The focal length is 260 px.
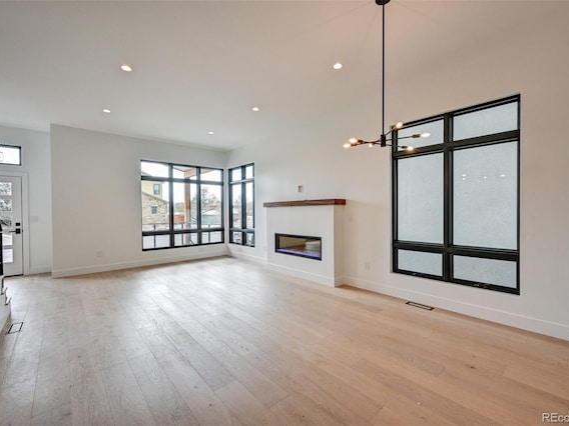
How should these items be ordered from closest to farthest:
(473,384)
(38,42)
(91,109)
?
(473,384) < (38,42) < (91,109)

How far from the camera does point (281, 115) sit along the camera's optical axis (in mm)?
5027

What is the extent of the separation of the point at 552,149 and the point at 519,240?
39.9 inches

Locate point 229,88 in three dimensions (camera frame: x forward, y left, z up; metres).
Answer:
(3.91, 0.82, 1.88)

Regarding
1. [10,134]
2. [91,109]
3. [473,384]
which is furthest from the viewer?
[10,134]

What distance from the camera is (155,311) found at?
3.53m

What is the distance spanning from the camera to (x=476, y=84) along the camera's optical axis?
10.4ft

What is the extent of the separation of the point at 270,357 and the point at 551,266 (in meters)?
3.07

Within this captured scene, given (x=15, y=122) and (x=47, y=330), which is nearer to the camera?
(x=47, y=330)

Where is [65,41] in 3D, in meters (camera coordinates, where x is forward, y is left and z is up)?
(2.78, 2.33, 1.83)

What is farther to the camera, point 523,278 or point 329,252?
point 329,252

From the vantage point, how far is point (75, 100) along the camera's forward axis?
4229 mm

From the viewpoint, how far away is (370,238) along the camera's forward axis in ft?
14.1

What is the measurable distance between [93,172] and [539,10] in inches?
299

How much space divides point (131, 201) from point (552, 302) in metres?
7.58

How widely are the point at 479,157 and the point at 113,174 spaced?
7.04 metres

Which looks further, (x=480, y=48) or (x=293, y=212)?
(x=293, y=212)

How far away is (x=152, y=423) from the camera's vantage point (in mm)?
1684

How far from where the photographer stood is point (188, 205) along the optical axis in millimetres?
7306

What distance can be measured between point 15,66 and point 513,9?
5.56 meters

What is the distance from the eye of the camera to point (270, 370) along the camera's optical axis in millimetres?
2218

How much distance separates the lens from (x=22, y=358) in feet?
8.07

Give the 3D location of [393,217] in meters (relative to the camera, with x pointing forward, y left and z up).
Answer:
(4.03, -1.69, -0.07)
